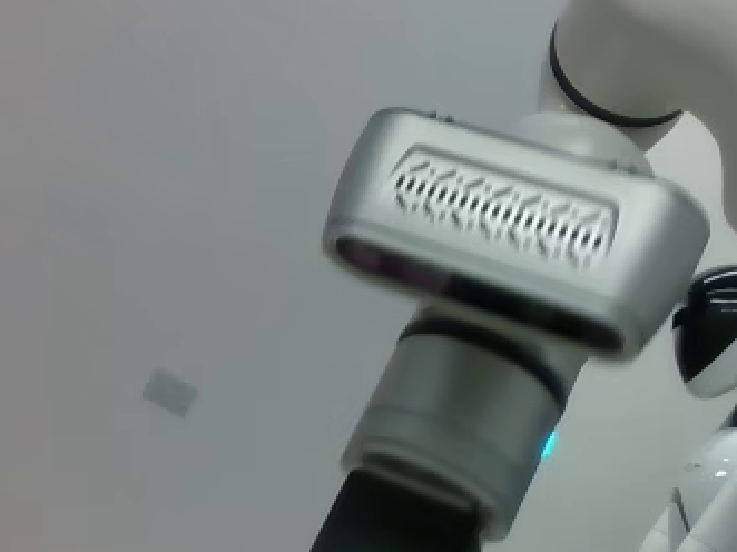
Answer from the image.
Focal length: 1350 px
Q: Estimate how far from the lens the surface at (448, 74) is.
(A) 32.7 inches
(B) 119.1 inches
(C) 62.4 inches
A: A
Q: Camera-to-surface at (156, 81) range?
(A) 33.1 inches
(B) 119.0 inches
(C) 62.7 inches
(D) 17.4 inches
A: A
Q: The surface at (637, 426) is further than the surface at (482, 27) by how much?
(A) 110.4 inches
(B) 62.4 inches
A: B
